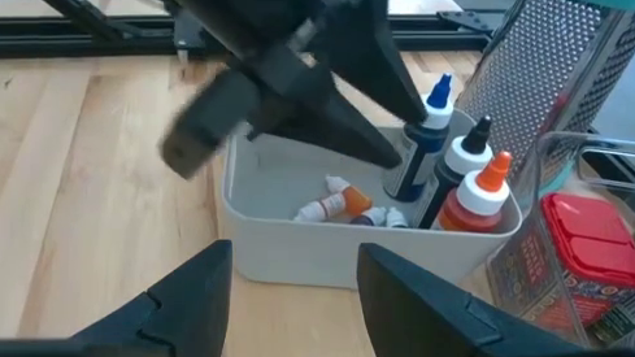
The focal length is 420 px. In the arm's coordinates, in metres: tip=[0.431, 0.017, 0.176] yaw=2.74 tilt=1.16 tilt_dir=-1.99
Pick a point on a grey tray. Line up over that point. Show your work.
Grey tray: pixel (281, 229)
Spot straight below the gripper: below the image
Gap right in the image ≈ 0.005 m
Gap up in the image ≈ 0.101 m
Image right, in the arm's axes = (cos(yaw), sin(yaw)) = (cos(2.74), sin(2.74)) = (-0.920, 0.391)
Image up, in the arm's axes = (-sin(yaw), cos(yaw)) = (-0.391, -0.920)
Move = gap right × image right + gap up × image up = 0.005 × (-0.920, 0.391) + 0.101 × (-0.391, -0.920) = (-0.044, -0.091) m
New position = tip + move = (0.431, 0.017) + (-0.044, -0.091) = (0.387, -0.074) m
Length of the move = √((-0.044)² + (-0.091)²) = 0.101 m
Lined up before the move (within 0.02 m)? 0.101 ≥ 0.02, so no
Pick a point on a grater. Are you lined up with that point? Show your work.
Grater: pixel (573, 65)
Spot straight below the gripper: below the image
Gap right in the image ≈ 0.219 m
Gap up in the image ≈ 0.216 m
Image right, in the arm's axes = (cos(yaw), sin(yaw)) = (cos(2.74), sin(2.74)) = (-0.920, 0.391)
Image up, in the arm's axes = (-sin(yaw), cos(yaw)) = (-0.391, -0.920)
Move = gap right × image right + gap up × image up = 0.219 × (-0.920, 0.391) + 0.216 × (-0.391, -0.920) = (-0.286, -0.113) m
New position = tip + move = (0.431, 0.017) + (-0.286, -0.113) = (0.145, -0.096) m
Length of the move = √((-0.286)² + (-0.113)²) = 0.308 m
Lined up (within 0.02 m)? 0.308 ≥ 0.02, so no
